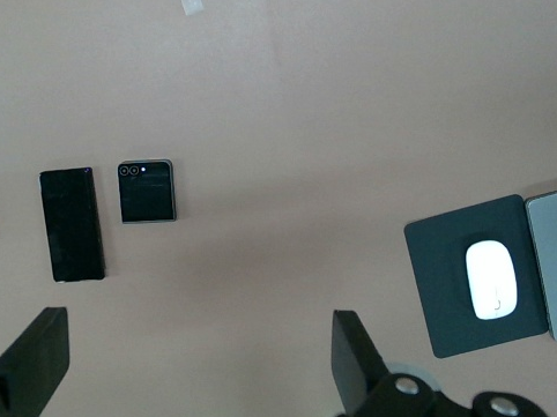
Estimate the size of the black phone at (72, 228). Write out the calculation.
Actual size: about 15.6 cm
Edge pixels: (64, 169), (80, 279)
Size in the image = sqrt((80 - 64)^2 + (279 - 169)^2) = 111 px
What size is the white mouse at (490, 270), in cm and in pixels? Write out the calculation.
Actual size: about 11.0 cm
Edge pixels: (485, 240), (498, 317)
Size in the image = sqrt((498 - 485)^2 + (317 - 240)^2) = 78 px
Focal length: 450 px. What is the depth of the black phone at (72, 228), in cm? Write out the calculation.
Distance from the camera = focal length * actual size / size in the image = 450 * 15.6 / 111 = 63.2 cm
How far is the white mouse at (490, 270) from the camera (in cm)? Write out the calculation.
Distance from the camera = focal length * actual size / size in the image = 450 * 11.0 / 78 = 63.5 cm
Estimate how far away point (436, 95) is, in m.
0.58
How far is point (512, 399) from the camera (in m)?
0.10
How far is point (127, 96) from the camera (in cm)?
59.2
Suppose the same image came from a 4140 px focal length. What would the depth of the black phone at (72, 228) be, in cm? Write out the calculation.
Distance from the camera = focal length * actual size / size in the image = 4140 * 15.6 / 111 = 581.8 cm
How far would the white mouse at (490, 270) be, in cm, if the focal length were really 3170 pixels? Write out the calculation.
Distance from the camera = focal length * actual size / size in the image = 3170 * 11.0 / 78 = 447.1 cm
